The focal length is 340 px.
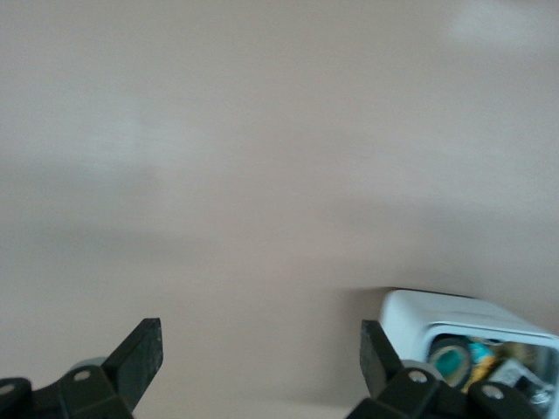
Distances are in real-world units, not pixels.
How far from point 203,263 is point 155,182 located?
0.12 m

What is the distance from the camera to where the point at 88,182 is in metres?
0.42

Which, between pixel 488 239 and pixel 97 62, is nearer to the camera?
pixel 97 62

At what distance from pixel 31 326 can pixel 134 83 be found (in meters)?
0.34

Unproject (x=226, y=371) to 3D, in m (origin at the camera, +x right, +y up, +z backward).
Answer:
(-0.074, -0.210, -0.447)

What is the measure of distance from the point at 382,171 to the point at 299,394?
12.33 inches

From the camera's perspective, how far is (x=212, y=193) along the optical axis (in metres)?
0.42

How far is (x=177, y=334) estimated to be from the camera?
1.448 feet

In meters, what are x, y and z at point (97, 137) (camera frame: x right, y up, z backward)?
(-0.227, 0.093, -0.412)

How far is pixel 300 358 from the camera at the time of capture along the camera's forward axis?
446 millimetres

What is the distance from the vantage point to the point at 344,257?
43.1 cm

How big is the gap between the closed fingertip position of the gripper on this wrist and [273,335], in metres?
0.29

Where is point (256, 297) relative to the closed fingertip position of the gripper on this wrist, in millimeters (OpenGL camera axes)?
(-23, -46, -272)

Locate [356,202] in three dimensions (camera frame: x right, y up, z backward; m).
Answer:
(0.093, 0.014, -0.423)

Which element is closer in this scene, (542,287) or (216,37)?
(216,37)

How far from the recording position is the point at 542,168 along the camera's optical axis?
41.9cm

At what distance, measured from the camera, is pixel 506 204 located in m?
0.42

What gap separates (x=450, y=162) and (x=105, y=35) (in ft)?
1.46

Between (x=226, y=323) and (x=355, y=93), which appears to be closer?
(x=355, y=93)

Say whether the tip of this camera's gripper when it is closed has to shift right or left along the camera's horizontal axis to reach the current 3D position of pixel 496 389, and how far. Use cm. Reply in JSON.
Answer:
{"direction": "right", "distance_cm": 7.1}

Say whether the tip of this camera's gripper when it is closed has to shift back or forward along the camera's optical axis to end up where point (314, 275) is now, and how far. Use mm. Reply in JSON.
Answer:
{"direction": "forward", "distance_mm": 269}

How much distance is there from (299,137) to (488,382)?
34.8cm

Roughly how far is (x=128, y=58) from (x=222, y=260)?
270mm

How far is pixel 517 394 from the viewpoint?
95 mm

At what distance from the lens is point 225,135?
41.3cm
